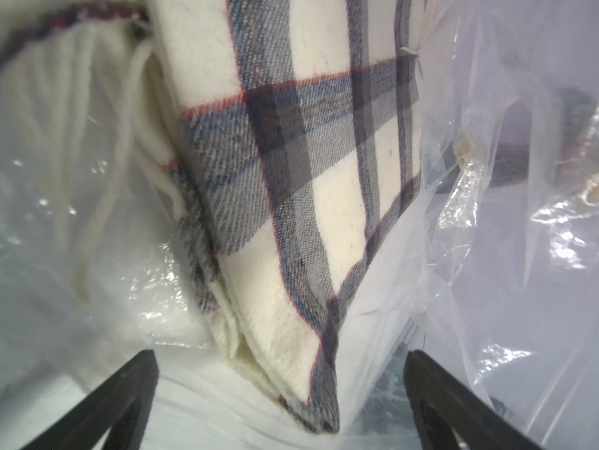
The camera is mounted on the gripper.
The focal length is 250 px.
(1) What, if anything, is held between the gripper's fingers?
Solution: Nothing appears to be gripped
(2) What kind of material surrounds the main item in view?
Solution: Clear, crinkly plastic
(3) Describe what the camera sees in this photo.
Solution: A folded plaid cloth in cream, navy and grey with thin red lines lies among clear, shiny plastic. Pale strands like fringe hang at its left side. Two dark gripper fingertips show at the bottom edge, and the background is pale and blurry.
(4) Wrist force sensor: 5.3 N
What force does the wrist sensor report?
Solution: The wrist sensor reports a force of 5.3 N.
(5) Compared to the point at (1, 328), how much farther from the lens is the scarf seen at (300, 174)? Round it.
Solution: 8 cm.
